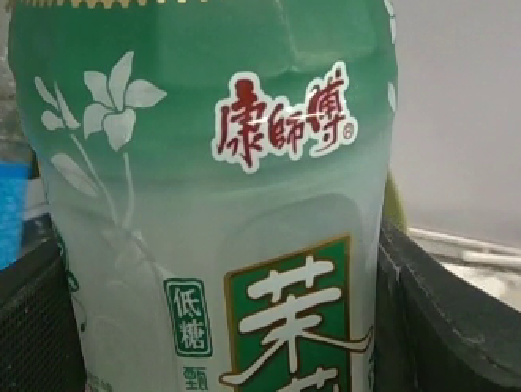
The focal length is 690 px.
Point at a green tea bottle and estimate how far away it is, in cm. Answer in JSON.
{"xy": [202, 119], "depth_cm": 8.7}
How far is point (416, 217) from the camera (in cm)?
75.1
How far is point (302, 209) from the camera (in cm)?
9.6
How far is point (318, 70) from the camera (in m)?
0.090
